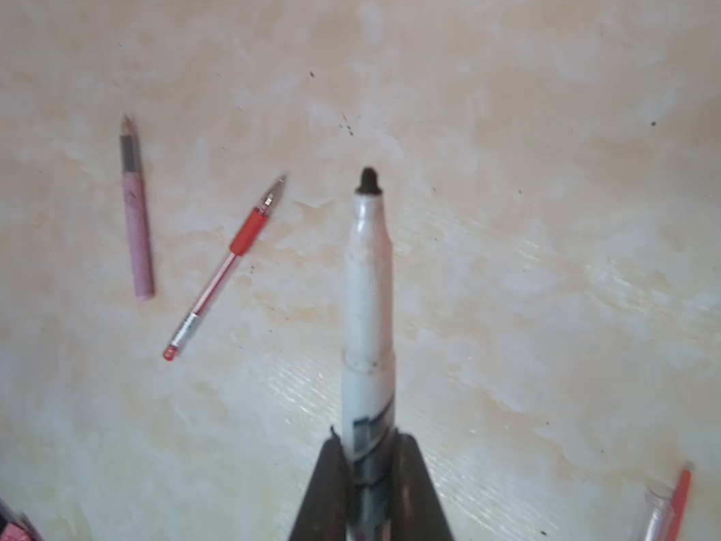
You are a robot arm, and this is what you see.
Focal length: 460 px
Point to the white pen.
(368, 291)
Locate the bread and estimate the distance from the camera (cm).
no bread in view
Estimate how far from the lens pixel (60, 194) is. Use cm. No need to be exact.
36
